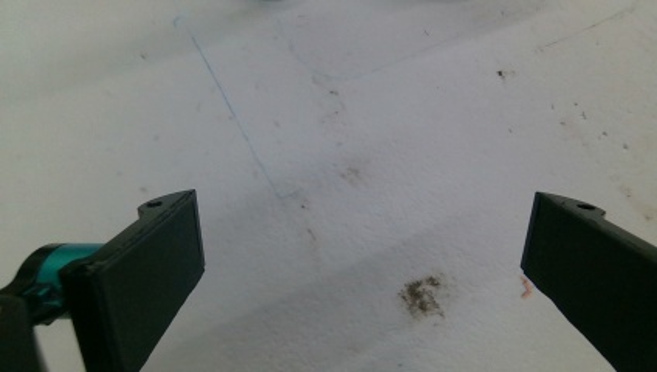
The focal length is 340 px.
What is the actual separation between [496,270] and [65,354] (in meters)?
0.21

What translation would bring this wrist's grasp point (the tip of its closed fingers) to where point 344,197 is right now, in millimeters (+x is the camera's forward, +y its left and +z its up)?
(70, 1, 1)

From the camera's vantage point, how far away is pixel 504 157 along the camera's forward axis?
0.20 m

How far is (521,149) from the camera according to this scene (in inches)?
8.00

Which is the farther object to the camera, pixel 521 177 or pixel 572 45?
pixel 572 45

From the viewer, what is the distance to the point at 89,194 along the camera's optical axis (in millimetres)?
174

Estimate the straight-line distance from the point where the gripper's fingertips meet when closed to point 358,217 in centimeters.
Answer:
6.8

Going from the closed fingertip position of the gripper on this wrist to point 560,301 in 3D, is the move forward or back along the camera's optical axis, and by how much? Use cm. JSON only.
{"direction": "back", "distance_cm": 2.8}

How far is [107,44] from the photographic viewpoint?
21.0 centimetres

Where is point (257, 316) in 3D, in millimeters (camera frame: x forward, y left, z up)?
(158, 33, -62)

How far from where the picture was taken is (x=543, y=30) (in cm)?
24.2

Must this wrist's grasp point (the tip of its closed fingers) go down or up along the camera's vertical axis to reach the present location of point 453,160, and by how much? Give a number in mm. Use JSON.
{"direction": "up", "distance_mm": 23}

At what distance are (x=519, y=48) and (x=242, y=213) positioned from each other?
21.8cm

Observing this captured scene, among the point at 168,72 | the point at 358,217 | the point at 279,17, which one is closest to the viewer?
the point at 358,217

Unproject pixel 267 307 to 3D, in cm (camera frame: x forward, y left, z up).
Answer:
(16.0, 2.9, -5.8)

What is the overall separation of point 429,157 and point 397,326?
3.74 inches

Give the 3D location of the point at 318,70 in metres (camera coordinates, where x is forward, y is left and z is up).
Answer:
(0.214, 0.007, 0.074)

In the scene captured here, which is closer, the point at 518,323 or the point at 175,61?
the point at 518,323

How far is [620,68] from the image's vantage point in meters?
0.23

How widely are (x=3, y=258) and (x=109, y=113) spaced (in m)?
0.09

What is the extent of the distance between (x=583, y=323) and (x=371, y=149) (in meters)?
0.13

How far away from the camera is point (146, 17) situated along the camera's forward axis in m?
0.22

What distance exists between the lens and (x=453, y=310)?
0.17 m

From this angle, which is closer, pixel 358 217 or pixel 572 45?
pixel 358 217

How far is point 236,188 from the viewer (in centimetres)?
18.1

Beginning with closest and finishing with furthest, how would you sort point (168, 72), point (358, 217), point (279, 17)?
point (358, 217), point (168, 72), point (279, 17)

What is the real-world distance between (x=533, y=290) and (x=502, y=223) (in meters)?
0.04
